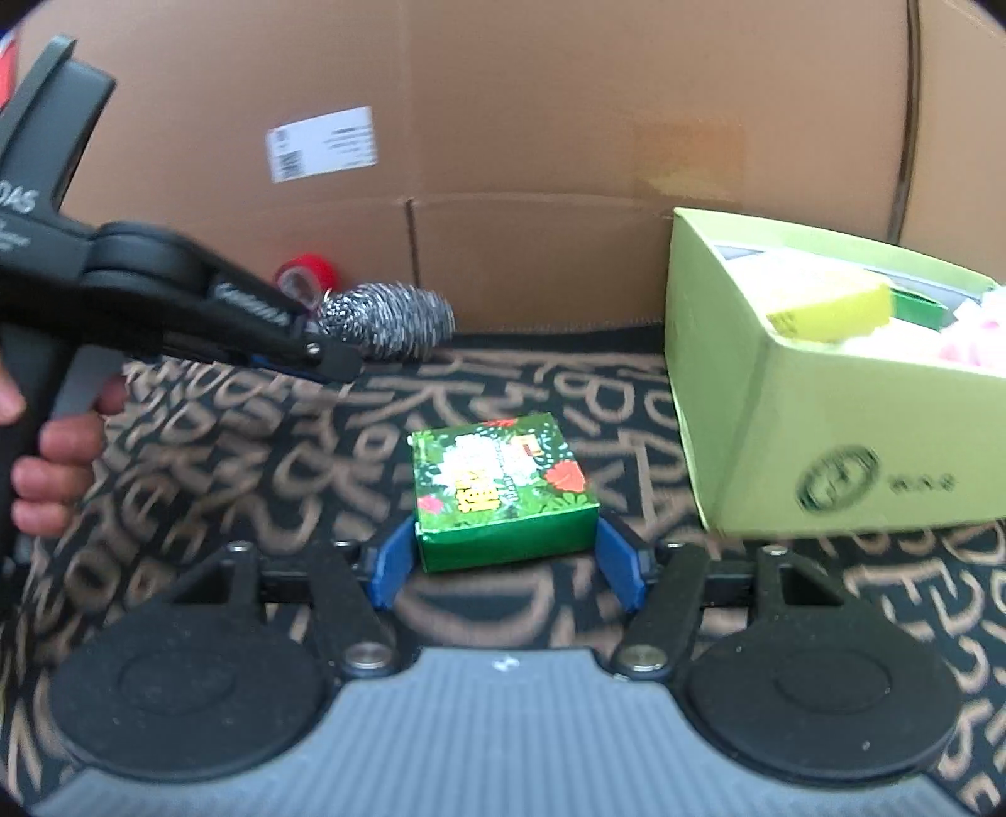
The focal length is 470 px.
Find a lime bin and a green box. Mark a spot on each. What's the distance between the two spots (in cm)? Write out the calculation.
Lime bin: pixel (818, 440), depth ≈ 13.0 cm
Green box: pixel (503, 488), depth ≈ 14.4 cm
Gap in the image plane ≈ 10.4 cm
Depth gap = 14.4 − 13.0 = 1.4 cm
Distance = √(gap in the image plane² + depth gap²) = √(10.4² + 1.4²) = 10.5 cm
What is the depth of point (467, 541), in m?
0.14
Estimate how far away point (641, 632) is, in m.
0.07
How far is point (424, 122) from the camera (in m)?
0.23
